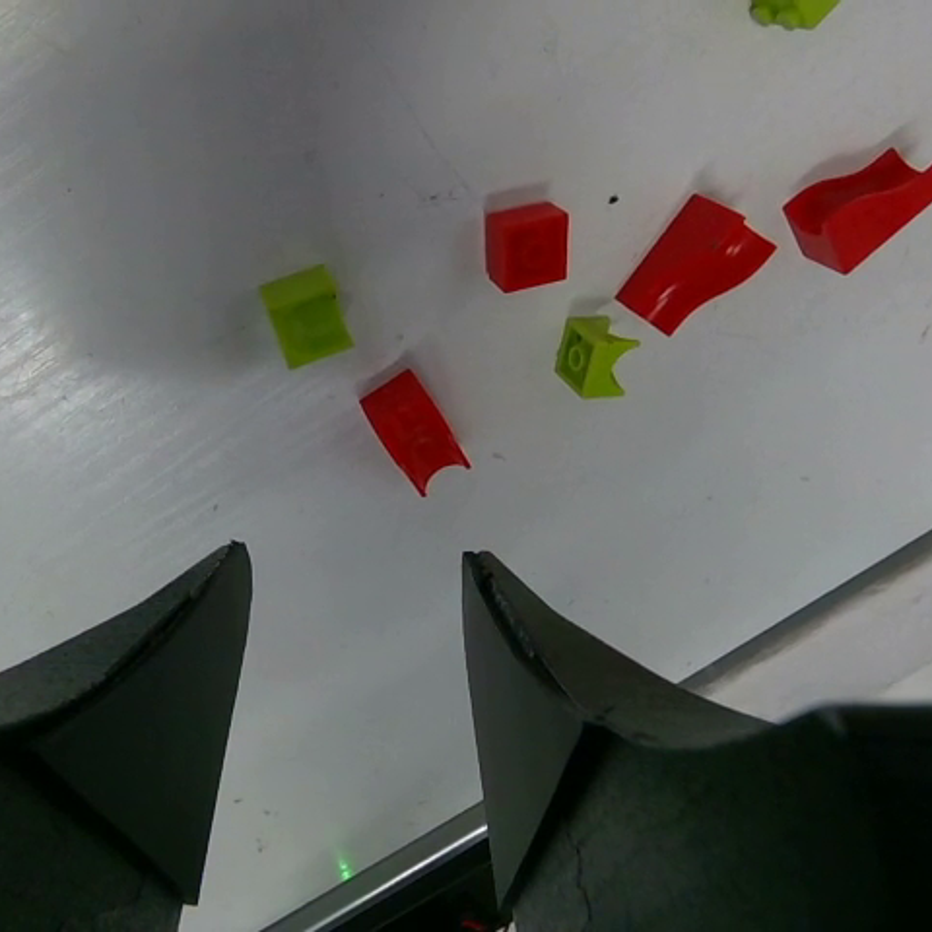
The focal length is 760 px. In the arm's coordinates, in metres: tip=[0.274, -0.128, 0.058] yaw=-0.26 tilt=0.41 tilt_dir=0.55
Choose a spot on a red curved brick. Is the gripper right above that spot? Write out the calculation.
Red curved brick: pixel (414, 428)
Where the gripper would land: (301, 425)
Offset right in the image ~ 0.027 m
Offset up in the image ~ 0.001 m
Image right, in the arm's axes = (cos(yaw), sin(yaw)) = (cos(-0.26), sin(-0.26)) = (0.966, -0.257)
Image up, in the arm's axes = (-sin(yaw), cos(yaw)) = (0.257, 0.966)
Move = offset right * image right + offset up * image up = 0.027 * (0.966, -0.257) + 0.001 * (0.257, 0.966) = (0.026, -0.006) m
New position = tip + move = (0.274, -0.128) + (0.026, -0.006) = (0.300, -0.134) m
Distance to move = sqrt(0.026**2 + (-0.006)**2) = 0.027 m
Lined up (within 0.02 m)? 0.027 >= 0.02, so no
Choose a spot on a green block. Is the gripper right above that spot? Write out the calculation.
Green block: pixel (305, 315)
Where the gripper would land: (301, 425)
Offset right in the image ~ 0.001 m
Offset up in the image ~ 0.033 m
Image right, in the arm's axes = (cos(yaw), sin(yaw)) = (cos(-0.26), sin(-0.26)) = (0.966, -0.257)
Image up, in the arm's axes = (-sin(yaw), cos(yaw)) = (0.257, 0.966)
Move = offset right * image right + offset up * image up = 0.001 * (0.966, -0.257) + 0.033 * (0.257, 0.966) = (0.009, 0.032) m
New position = tip + move = (0.274, -0.128) + (0.009, 0.032) = (0.283, -0.096) m
Distance to move = sqrt(0.009**2 + 0.032**2) = 0.033 m
Lined up (within 0.02 m)? 0.033 >= 0.02, so no
